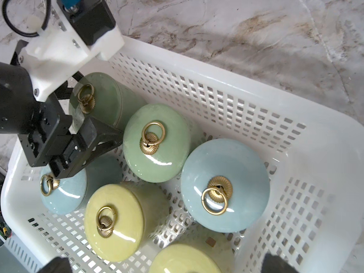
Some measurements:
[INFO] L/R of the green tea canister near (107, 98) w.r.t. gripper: left
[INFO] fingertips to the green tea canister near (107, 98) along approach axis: 17 centimetres
